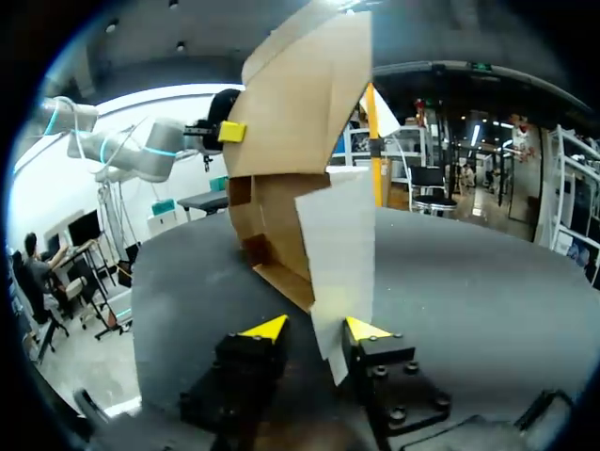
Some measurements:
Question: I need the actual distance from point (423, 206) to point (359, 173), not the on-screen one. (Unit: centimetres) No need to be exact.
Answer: 137

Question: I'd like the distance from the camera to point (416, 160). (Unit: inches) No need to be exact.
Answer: 87

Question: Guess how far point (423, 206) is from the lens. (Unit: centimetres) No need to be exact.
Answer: 119

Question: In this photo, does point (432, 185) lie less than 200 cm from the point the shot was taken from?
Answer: Yes

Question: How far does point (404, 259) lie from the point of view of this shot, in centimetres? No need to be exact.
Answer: 27

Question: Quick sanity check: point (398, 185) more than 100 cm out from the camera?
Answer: Yes

